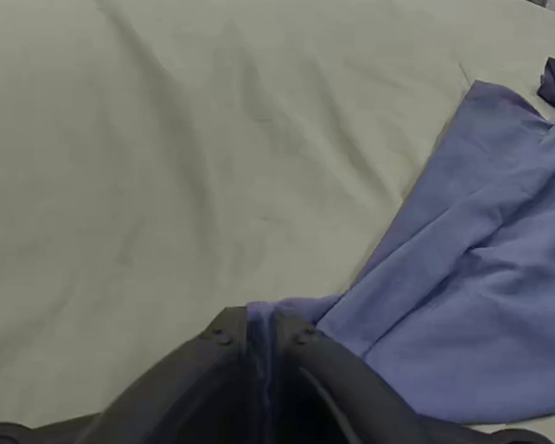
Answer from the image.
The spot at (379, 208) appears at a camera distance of 22.5 centimeters.
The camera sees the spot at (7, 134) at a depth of 22.5 centimeters.
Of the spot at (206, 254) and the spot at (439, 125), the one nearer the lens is the spot at (206, 254).
